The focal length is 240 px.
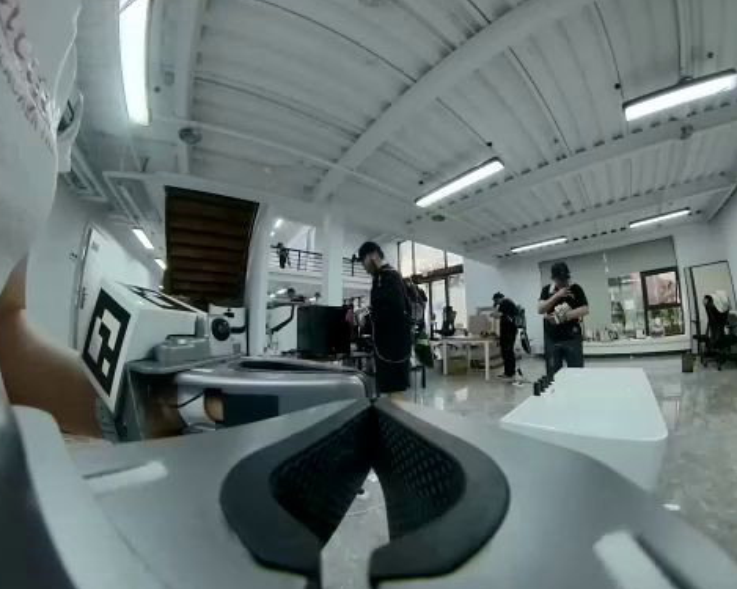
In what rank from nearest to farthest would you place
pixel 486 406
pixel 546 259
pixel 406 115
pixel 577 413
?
1. pixel 577 413
2. pixel 406 115
3. pixel 486 406
4. pixel 546 259

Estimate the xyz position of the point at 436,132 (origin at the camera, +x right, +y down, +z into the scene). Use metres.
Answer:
(0.645, -1.580, 1.987)

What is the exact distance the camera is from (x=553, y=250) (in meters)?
4.60

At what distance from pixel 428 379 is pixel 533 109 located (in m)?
3.98

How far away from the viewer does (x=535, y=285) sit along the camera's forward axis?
15.669 ft

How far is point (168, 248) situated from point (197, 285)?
0.74m

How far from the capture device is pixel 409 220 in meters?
3.99

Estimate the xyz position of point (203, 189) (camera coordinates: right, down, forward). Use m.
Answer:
(-2.015, -1.272, 2.431)

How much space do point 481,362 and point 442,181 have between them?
12.243 ft

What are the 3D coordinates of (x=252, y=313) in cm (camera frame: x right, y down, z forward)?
(-162.5, 26.4, 313.5)

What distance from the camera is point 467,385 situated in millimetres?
3413

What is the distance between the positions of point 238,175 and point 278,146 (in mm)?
996

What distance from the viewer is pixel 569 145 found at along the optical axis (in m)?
1.78

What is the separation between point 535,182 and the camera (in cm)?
231.5

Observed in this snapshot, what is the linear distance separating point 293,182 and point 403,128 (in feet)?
5.16

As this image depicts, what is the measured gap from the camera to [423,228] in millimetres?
4244

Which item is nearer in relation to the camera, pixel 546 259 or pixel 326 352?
pixel 326 352

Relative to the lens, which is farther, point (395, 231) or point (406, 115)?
point (395, 231)

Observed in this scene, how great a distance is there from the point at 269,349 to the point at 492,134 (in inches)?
117.37

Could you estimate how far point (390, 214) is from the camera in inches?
148.94

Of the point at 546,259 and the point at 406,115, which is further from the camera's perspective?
the point at 546,259

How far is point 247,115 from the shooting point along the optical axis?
168.8 centimetres

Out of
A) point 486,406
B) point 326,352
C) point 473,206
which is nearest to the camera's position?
point 326,352
